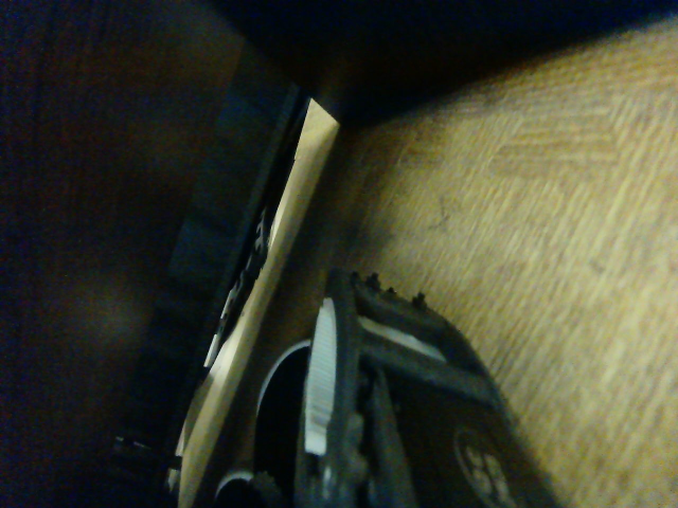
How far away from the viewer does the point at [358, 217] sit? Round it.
16 cm
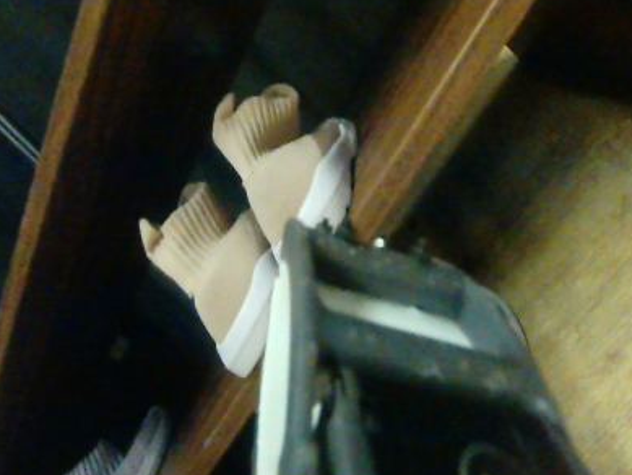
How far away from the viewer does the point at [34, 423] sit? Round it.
36 cm
